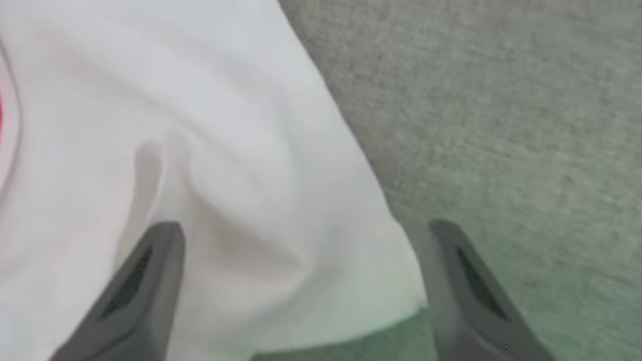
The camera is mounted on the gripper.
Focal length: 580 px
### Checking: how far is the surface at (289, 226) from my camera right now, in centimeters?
I'd say 10.8 centimeters.

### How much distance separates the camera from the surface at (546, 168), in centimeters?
12.8 centimeters from the camera.

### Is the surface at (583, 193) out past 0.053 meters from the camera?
Yes.

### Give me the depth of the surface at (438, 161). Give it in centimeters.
I'd estimate 13.0 centimeters.

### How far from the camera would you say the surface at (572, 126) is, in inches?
Depth: 5.1 inches.

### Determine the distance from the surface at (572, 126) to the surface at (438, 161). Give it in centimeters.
Around 3.0 centimeters.

